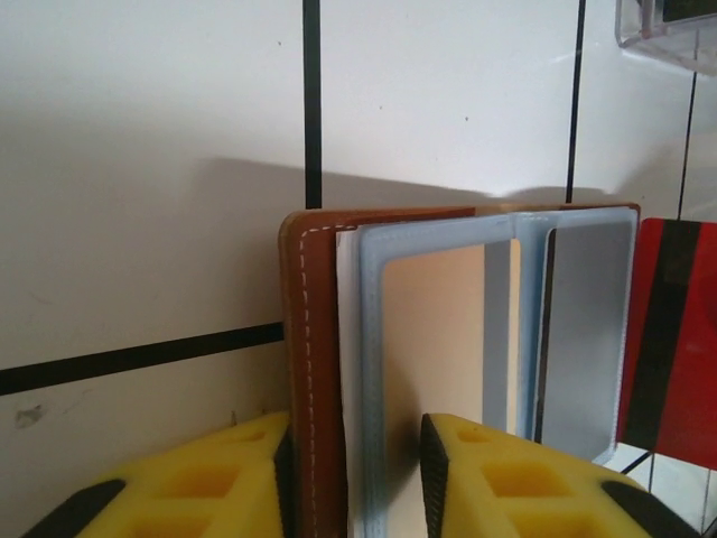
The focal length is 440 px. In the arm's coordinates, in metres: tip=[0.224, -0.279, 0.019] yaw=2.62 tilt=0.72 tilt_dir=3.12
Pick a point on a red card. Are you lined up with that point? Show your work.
Red card: pixel (672, 336)
Spot straight below the gripper: (363, 433)
Error right in the image ≈ 0.131 m
Error up in the image ≈ 0.000 m
Image right, in the arm's axes = (cos(yaw), sin(yaw)) = (cos(2.62), sin(2.62)) = (-0.867, 0.498)
Image up, in the arm's axes = (-sin(yaw), cos(yaw)) = (-0.498, -0.867)
Move = error right × image right + error up × image up = 0.131 × (-0.867, 0.498) + 0.000 × (-0.498, -0.867) = (-0.114, 0.065) m
New position = tip + move = (0.224, -0.279) + (-0.114, 0.065) = (0.110, -0.214) m
Length of the move = √((-0.114)² + 0.065²) = 0.131 m
Lined up (within 0.02 m)? 0.131 ≥ 0.02, so no
